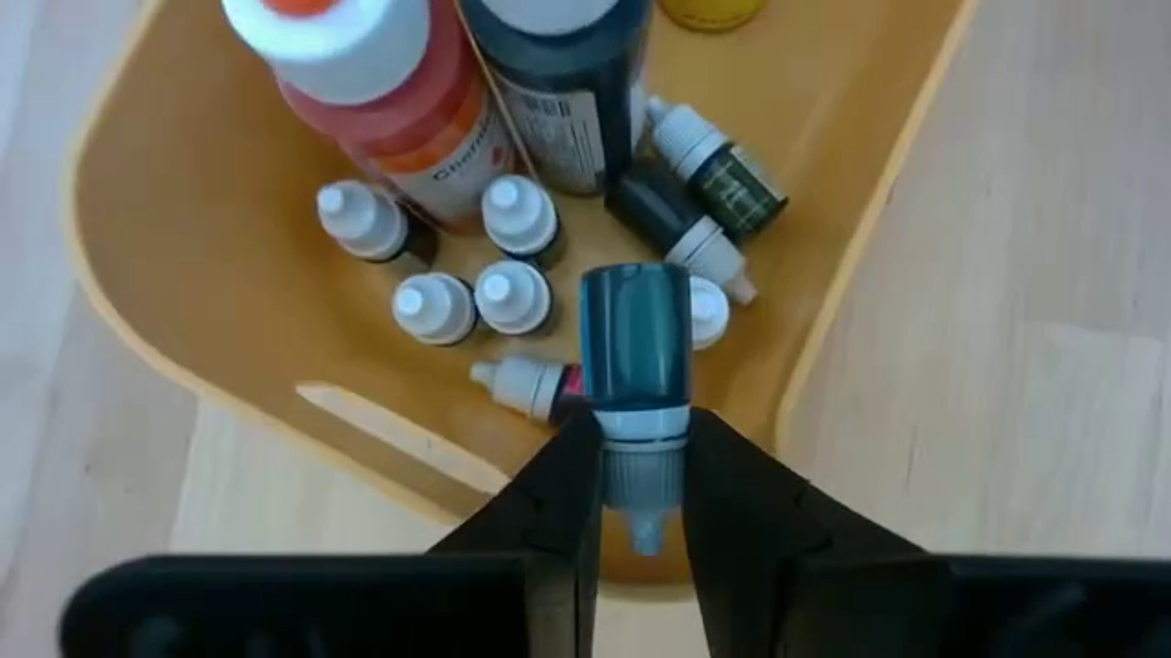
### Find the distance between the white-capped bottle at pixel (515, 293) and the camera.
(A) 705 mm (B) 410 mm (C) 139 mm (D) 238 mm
(C) 139 mm

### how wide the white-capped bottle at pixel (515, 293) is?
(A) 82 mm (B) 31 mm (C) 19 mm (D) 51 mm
(C) 19 mm

